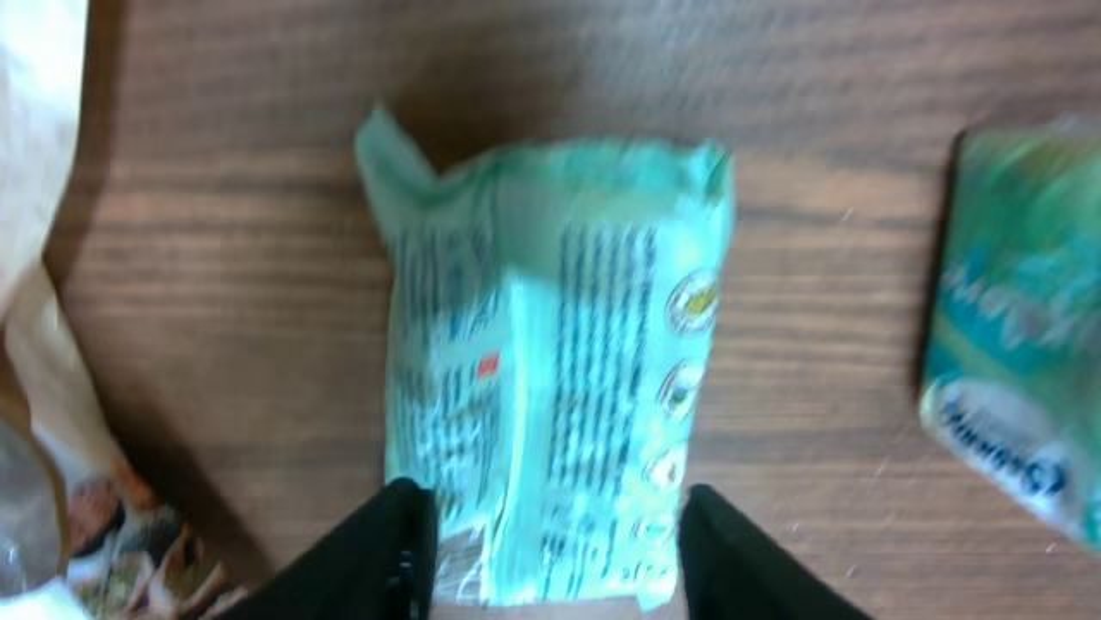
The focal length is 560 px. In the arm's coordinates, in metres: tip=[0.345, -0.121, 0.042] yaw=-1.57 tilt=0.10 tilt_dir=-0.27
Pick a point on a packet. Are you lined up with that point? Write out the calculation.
Packet: at (559, 243)
Spot straight below the gripper: (545, 441)
Error right in the picture ≈ 0.003 m
Error up in the picture ≈ 0.042 m
Picture right, in the arm's axes = (cos(yaw), sin(yaw)) = (cos(-1.57), sin(-1.57)) = (0.001, -1.000)
Picture up, in the arm's axes = (-sin(yaw), cos(yaw)) = (1.000, 0.001)
Move = error right × picture right + error up × picture up = 0.003 × (0.001, -1.000) + 0.042 × (1.000, 0.001) = (0.042, -0.003) m
Target = tip + move = (0.345, -0.121) + (0.042, -0.003) = (0.387, -0.124) m
Distance to move = √(0.042² + (-0.003)²) = 0.042 m
Lined up (within 0.02 m)? 0.042 ≥ 0.02, so no
